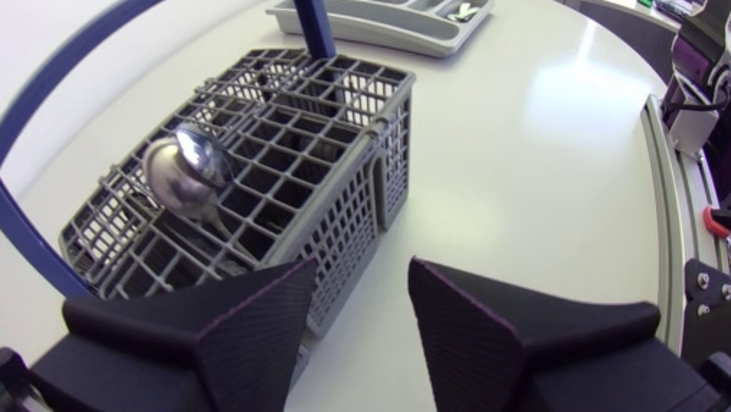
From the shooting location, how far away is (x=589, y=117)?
1.099 feet

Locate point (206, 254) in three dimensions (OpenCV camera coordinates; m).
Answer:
(-0.069, 0.022, 0.129)

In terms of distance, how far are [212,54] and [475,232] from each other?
22.37 inches

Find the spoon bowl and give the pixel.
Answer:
(186,172)

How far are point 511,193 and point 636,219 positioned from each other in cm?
14.4

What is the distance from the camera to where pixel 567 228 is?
249 mm

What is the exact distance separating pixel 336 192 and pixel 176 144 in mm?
81

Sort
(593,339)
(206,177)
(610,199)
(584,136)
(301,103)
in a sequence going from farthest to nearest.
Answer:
(584,136) → (610,199) → (301,103) → (206,177) → (593,339)

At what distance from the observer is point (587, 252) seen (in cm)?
23.2

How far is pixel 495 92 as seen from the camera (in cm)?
37.1

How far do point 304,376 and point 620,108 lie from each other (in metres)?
0.496

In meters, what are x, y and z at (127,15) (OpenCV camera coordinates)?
(-0.095, -0.074, 0.087)

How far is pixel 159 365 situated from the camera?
0.121ft

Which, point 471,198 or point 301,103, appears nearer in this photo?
point 301,103

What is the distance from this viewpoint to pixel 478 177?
0.292 m

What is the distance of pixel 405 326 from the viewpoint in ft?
0.714

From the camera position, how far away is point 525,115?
34.1 centimetres

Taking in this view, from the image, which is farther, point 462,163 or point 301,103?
point 462,163
